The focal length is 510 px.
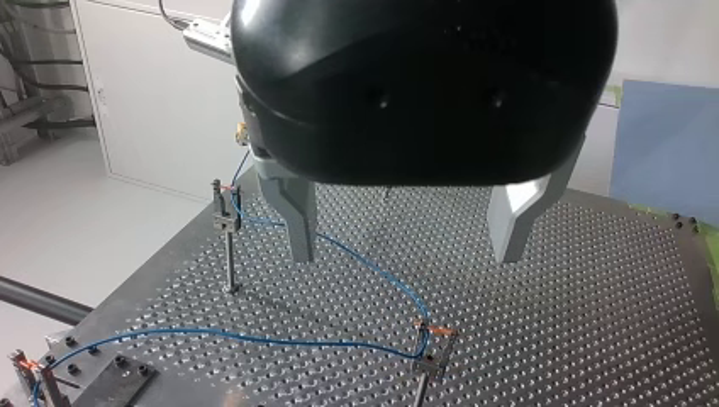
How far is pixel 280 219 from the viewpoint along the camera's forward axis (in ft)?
2.747

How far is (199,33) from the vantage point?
586 millimetres

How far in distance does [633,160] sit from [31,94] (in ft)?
7.422

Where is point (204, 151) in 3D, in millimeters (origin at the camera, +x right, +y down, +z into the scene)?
(-585, -232, 1891)

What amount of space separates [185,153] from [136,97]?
0.253 m

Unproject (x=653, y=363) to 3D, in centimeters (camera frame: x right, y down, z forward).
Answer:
(37.5, 19.3, 67.0)

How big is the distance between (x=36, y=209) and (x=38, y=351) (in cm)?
68.5

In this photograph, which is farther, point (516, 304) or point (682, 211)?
point (682, 211)

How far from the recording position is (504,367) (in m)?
0.638

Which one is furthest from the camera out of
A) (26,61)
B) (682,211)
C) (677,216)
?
(26,61)

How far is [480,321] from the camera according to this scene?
69.9cm

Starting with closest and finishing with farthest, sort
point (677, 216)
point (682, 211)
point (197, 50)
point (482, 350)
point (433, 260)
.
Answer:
1. point (197, 50)
2. point (482, 350)
3. point (433, 260)
4. point (677, 216)
5. point (682, 211)

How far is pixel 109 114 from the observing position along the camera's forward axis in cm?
193.0

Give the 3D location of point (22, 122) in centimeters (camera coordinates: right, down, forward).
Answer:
(-139.1, -37.5, 210.7)

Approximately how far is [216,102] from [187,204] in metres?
0.477

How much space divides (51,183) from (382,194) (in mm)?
1678

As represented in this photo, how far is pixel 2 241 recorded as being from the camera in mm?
1750

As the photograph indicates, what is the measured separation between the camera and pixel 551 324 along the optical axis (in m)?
0.709

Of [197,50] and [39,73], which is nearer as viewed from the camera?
[197,50]

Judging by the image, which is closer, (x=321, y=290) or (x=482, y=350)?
(x=482, y=350)

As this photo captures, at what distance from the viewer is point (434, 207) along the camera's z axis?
3.020ft

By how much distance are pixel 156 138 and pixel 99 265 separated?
1.673 feet

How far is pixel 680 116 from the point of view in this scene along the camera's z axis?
125.6 cm
